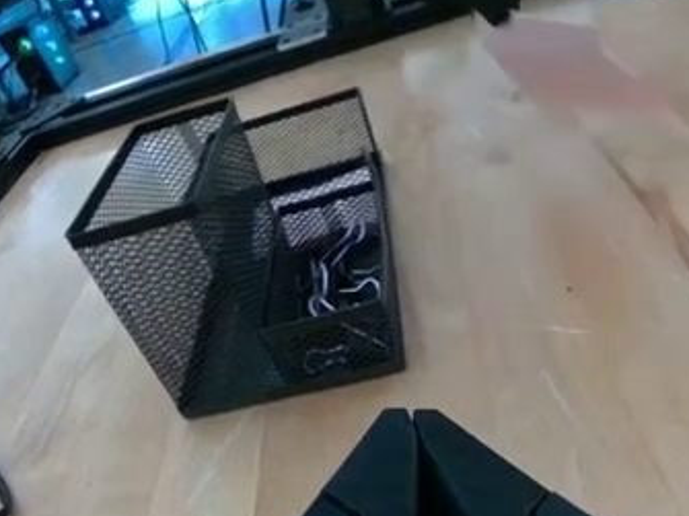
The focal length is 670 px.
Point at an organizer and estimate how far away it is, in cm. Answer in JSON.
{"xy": [241, 247], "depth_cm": 29.0}
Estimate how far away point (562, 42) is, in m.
0.49
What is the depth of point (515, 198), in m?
0.35
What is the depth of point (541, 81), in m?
0.46
